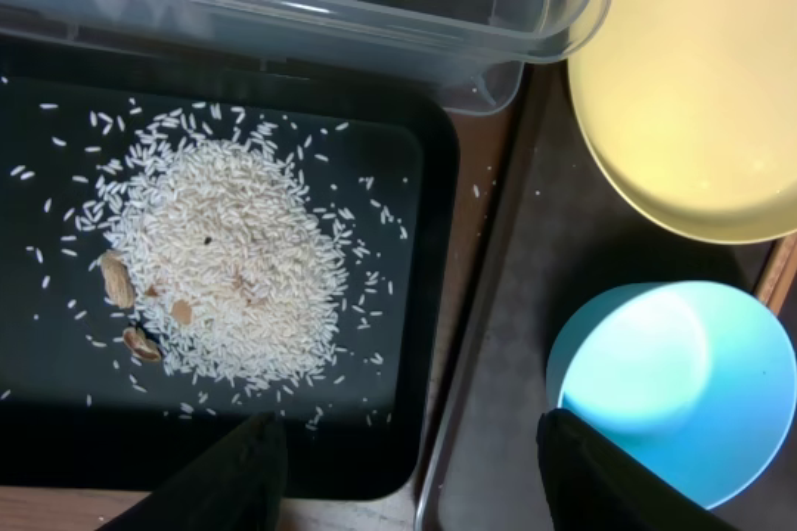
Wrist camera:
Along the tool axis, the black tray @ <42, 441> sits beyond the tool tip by 0.104 meters.
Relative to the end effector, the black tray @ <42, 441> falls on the left.
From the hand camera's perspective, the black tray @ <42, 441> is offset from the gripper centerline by 0.112 meters down.
